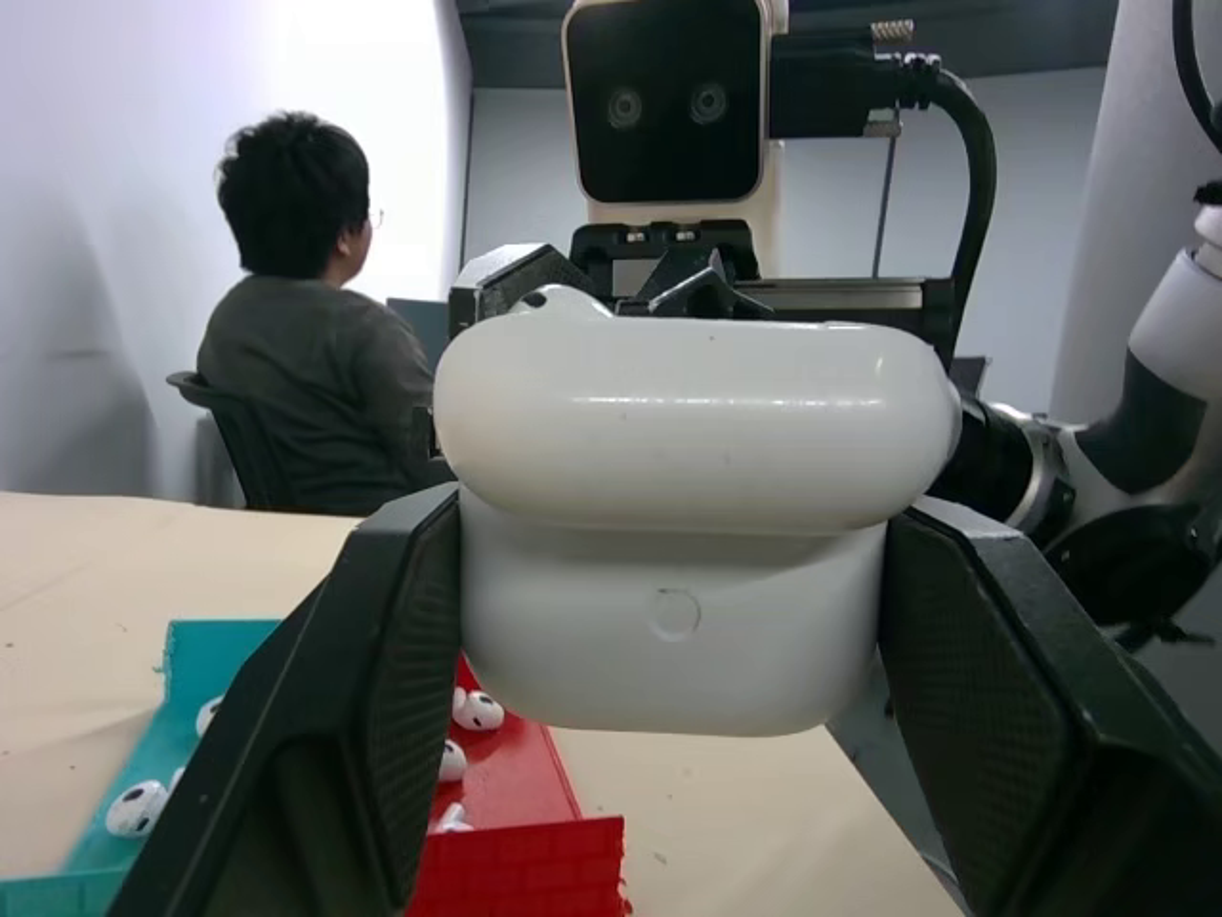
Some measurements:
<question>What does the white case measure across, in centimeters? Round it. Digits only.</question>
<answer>5</answer>
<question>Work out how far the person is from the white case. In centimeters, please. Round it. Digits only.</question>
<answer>96</answer>
